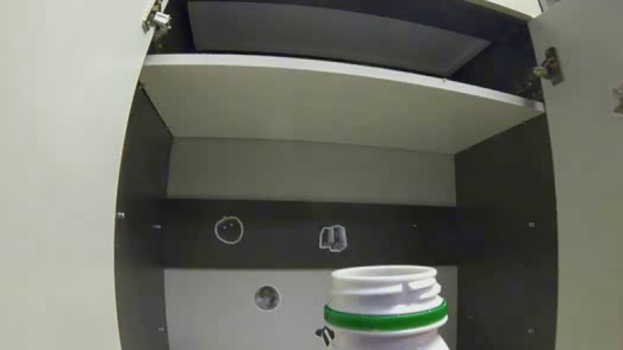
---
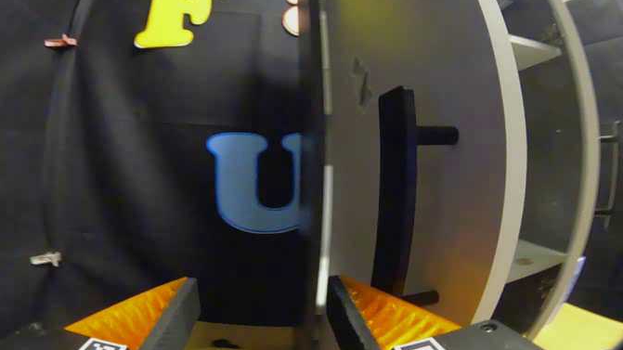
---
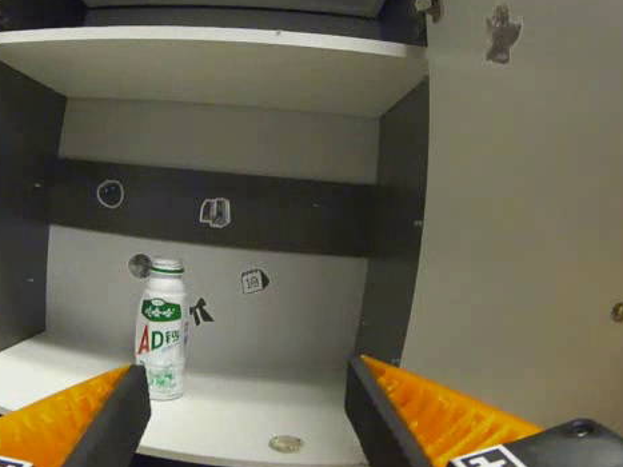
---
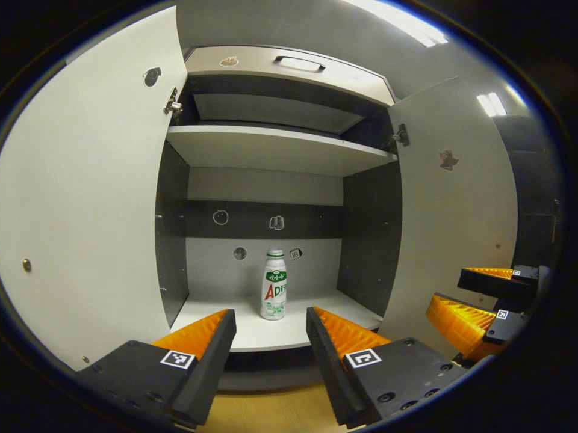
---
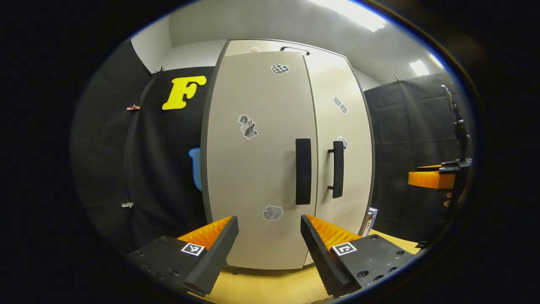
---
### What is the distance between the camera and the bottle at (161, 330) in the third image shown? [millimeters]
439

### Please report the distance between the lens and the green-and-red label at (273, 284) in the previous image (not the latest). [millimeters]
408

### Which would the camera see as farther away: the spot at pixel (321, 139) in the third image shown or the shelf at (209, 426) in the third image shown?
spot at pixel (321, 139) in the third image shown

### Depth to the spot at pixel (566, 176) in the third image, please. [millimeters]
172

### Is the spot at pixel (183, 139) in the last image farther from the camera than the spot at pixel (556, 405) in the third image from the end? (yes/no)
yes

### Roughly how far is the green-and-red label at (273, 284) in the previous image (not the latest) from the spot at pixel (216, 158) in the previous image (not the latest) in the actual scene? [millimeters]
376

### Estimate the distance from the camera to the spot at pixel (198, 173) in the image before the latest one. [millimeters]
510

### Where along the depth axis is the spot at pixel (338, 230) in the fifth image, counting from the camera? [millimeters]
96

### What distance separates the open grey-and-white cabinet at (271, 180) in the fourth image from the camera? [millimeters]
569

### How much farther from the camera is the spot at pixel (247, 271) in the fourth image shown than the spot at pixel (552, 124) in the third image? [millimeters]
368

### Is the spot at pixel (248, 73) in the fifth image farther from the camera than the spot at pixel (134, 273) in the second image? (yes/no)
no

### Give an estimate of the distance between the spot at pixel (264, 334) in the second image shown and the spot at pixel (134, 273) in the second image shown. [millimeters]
411

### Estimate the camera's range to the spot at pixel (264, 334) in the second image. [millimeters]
705

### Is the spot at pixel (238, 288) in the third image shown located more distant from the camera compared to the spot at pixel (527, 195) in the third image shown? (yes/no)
yes

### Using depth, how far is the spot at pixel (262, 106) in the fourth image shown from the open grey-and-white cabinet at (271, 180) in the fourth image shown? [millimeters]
252

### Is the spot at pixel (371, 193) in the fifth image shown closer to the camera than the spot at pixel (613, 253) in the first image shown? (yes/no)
no

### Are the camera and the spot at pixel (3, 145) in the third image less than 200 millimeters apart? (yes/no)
no

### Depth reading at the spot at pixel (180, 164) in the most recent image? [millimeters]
660

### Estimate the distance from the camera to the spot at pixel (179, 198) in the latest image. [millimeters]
635

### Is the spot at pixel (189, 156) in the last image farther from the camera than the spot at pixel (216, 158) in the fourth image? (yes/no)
yes

